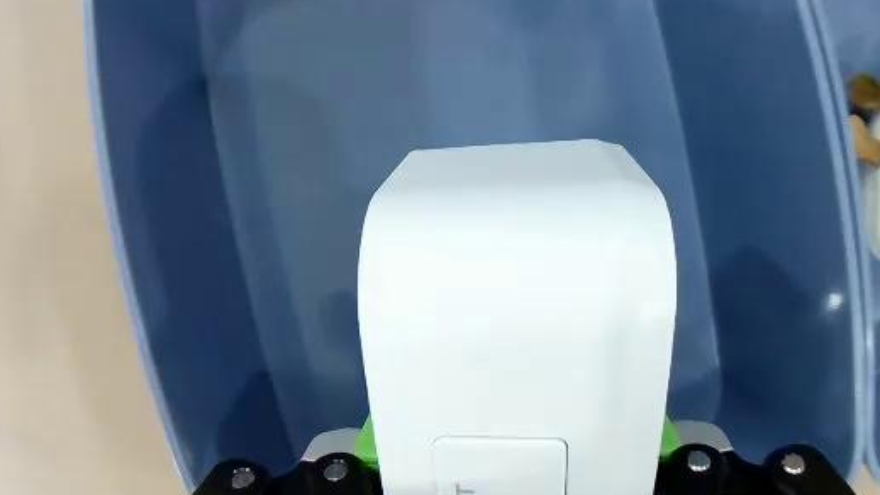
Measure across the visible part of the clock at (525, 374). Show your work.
Real size ≈ 4.6 cm
Edge pixels: (364, 377), (668, 373)
Size in the image = √((668 − 364)² + (377 − 373)²) = 304 px
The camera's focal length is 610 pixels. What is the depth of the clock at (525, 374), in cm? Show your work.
Depth = focal length × real size ÷ size in the image = 610 × 4.6 ÷ 304 = 9.2 cm
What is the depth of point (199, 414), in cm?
15.3
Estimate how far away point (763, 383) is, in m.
0.216
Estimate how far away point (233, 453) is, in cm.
16.7
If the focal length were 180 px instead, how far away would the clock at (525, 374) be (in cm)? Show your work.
Depth = focal length × real size ÷ size in the image = 180 × 4.6 ÷ 304 = 2.7 cm
